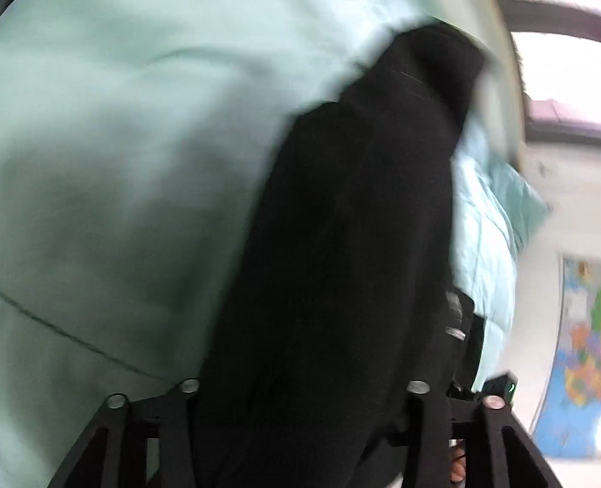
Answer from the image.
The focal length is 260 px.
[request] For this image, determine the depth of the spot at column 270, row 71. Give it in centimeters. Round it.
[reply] 15 centimeters
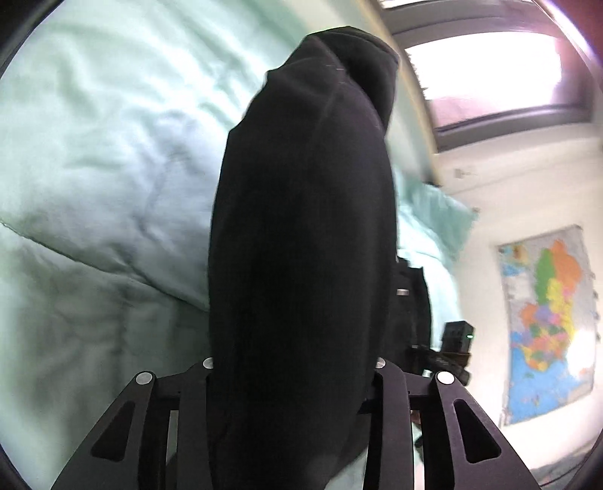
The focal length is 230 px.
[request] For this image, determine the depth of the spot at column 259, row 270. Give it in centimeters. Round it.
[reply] 7 centimeters
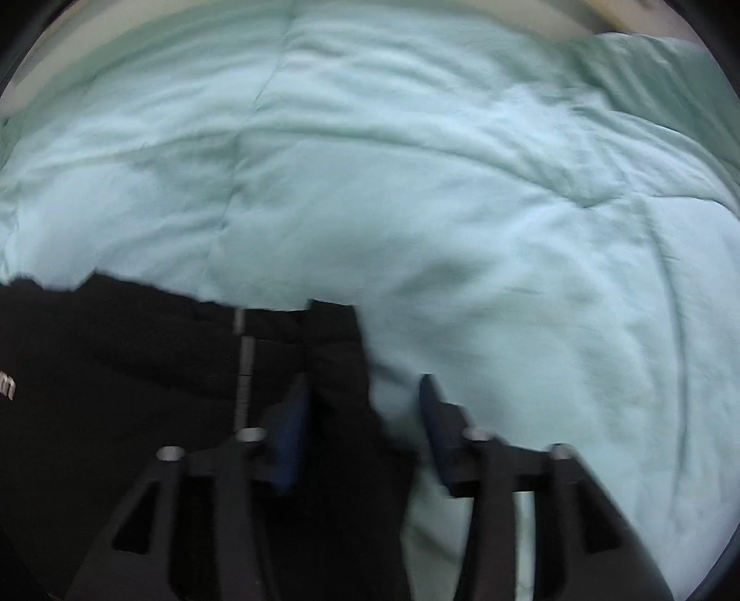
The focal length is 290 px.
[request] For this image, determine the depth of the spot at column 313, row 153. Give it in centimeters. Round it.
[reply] 17 centimeters
